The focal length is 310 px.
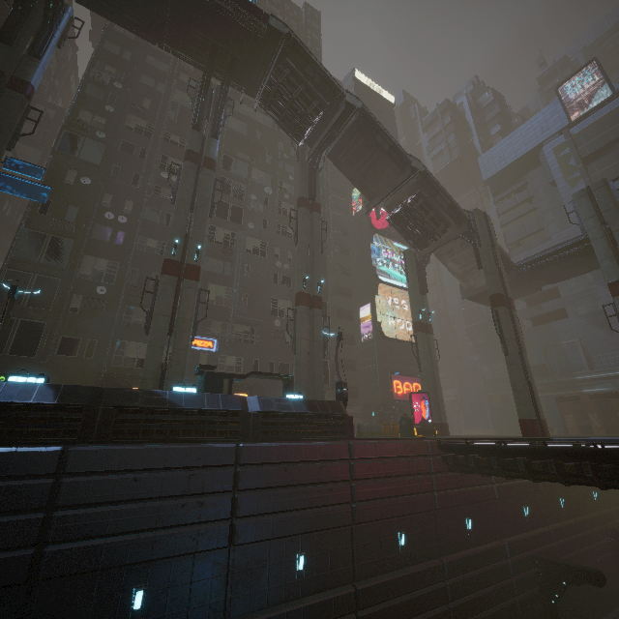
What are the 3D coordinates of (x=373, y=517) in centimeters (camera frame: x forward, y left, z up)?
(1544, -321, -1040)

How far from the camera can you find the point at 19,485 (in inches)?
377

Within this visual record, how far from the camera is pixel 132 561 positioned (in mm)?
10352

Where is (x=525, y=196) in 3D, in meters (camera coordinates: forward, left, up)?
(45.81, -32.00, 16.68)

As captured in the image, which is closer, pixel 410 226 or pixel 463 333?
pixel 410 226

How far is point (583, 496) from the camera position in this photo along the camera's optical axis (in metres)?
26.5

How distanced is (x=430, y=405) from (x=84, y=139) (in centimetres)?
3433

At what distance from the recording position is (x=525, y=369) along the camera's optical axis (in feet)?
71.3

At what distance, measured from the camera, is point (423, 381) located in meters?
27.3

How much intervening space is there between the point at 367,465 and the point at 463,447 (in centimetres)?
605

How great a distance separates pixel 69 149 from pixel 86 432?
892 inches

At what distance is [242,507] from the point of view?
12562 millimetres

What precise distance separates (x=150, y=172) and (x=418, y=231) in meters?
24.4

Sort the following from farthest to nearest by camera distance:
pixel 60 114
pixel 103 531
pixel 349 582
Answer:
pixel 60 114 → pixel 349 582 → pixel 103 531

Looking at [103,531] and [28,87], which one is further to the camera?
[28,87]

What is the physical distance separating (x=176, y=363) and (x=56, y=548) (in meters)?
8.77

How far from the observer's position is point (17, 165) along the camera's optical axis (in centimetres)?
1738

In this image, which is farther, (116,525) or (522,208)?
(522,208)

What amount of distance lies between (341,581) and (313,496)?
3.81 metres

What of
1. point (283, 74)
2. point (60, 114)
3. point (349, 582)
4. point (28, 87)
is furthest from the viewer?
point (60, 114)

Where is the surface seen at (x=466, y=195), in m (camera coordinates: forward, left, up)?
(65.12, -33.07, 23.91)

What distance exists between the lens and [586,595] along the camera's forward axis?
2242 centimetres

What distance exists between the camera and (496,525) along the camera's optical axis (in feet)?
65.6
